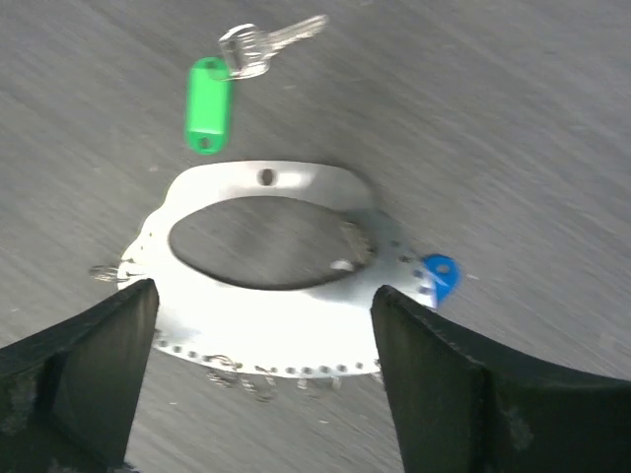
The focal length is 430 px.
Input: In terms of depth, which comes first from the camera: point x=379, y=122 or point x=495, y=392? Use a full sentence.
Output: Of point x=379, y=122 and point x=495, y=392, nearest the camera position is point x=495, y=392.
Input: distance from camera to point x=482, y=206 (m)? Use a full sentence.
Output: Looking through the camera, point x=482, y=206 is about 0.228 m away.
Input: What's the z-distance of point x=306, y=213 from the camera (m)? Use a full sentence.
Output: Seen from the camera, point x=306, y=213 lies at a depth of 0.231 m.
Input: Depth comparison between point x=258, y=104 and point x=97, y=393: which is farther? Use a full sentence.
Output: In this photo, of point x=258, y=104 and point x=97, y=393, the more distant one is point x=258, y=104.
